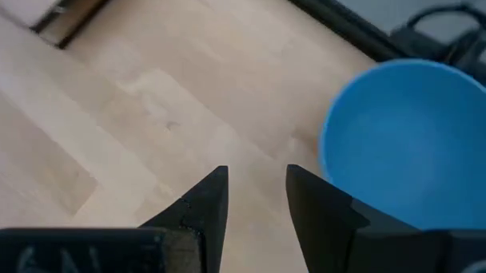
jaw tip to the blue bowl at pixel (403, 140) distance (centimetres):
23
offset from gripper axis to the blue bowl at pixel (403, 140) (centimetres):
right 17, down 5
